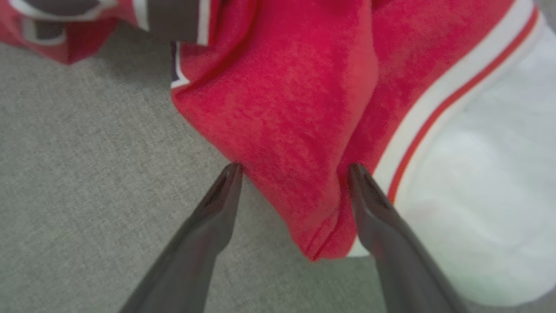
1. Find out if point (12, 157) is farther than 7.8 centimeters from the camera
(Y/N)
Y
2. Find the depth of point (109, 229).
It's about 11.6 centimeters away.
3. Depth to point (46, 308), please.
It's roughly 11.9 centimeters from the lens.
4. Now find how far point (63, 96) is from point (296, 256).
12.3 centimeters or so.
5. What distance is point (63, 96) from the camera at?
It's 11.7 centimeters away.
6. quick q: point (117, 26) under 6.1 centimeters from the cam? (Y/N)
N
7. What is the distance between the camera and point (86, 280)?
It's about 11.7 centimeters away.
